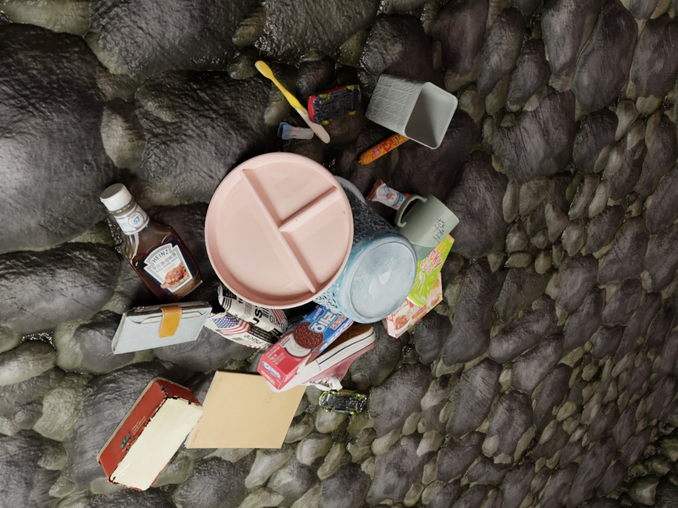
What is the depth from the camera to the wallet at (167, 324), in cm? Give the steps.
Edge pixels: (115, 332), (207, 317)
Physical size parallel to the image plane ~ 14.0 cm
Size in the image = sqrt((207 - 115)**2 + (332 - 317)**2) = 93 px
Focal length ~ 650 px
Depth = focal length * physical size / size in the image = 650 * 14.0 / 93 = 97.8 cm
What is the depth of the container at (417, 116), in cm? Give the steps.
Edge pixels: (373, 90), (449, 124)
Physical size parallel to the image plane ~ 13.6 cm
Size in the image = sqrt((449 - 373)**2 + (124 - 90)**2) = 83 px
Depth = focal length * physical size / size in the image = 650 * 13.6 / 83 = 106.5 cm
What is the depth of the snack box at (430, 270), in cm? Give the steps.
Edge pixels: (447, 235), (415, 305)
Physical size parallel to the image plane ~ 14.9 cm
Size in the image = sqrt((447 - 415)**2 + (305 - 235)**2) = 77 px
Depth = focal length * physical size / size in the image = 650 * 14.9 / 77 = 125.8 cm
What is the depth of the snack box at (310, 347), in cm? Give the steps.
Edge pixels: (269, 387), (345, 316)
Physical size parallel to the image plane ~ 17.9 cm
Size in the image = sqrt((345 - 269)**2 + (387 - 316)**2) = 104 px
Depth = focal length * physical size / size in the image = 650 * 17.9 / 104 = 111.9 cm
